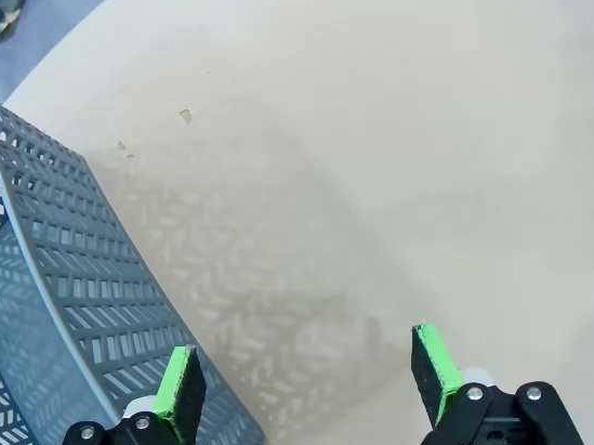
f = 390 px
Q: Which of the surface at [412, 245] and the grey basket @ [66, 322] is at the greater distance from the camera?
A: Probably the surface at [412, 245].
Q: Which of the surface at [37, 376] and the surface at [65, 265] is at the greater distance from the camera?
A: Probably the surface at [37, 376].
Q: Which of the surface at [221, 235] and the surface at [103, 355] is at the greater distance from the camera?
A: Probably the surface at [221, 235].
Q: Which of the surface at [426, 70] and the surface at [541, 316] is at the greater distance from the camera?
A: Probably the surface at [426, 70].
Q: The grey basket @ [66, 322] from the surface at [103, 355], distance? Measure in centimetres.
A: Around 2.2 cm, point to point.
